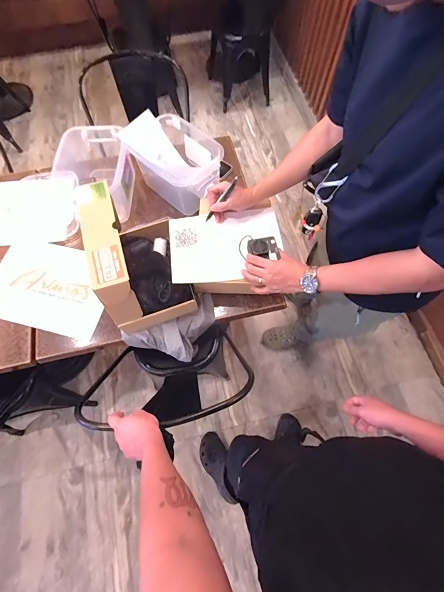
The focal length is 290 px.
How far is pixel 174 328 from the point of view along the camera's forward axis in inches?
30.38

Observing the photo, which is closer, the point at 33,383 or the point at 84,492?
the point at 33,383

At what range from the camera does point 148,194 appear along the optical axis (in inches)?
37.83

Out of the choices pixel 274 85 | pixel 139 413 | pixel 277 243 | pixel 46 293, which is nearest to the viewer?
pixel 139 413

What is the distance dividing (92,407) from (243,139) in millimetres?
1787

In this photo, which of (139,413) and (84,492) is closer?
(139,413)

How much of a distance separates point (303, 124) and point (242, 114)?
41.0 centimetres

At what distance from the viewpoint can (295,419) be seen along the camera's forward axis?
128.9cm

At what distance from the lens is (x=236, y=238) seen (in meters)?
0.76

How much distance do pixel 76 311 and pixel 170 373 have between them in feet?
1.24

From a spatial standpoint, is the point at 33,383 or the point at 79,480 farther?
the point at 79,480

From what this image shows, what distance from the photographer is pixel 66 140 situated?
2.837ft

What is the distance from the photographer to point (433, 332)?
1334mm

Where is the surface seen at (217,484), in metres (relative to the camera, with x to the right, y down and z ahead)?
(-0.020, 0.757, 1.170)

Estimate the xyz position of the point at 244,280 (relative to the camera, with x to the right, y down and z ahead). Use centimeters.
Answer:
(5.5, -3.8, 73.2)

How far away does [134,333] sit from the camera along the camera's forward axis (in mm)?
765

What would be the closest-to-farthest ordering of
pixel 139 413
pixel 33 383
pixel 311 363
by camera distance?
pixel 139 413, pixel 33 383, pixel 311 363

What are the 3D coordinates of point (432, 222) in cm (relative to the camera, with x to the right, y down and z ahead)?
(30.0, -10.5, 41.7)

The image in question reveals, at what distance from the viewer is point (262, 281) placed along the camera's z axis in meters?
0.70

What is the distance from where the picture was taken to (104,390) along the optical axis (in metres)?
1.37

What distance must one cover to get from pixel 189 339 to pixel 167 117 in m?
0.66

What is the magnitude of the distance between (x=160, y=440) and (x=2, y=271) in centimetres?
69.8

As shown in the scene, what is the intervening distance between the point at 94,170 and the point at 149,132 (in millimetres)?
260
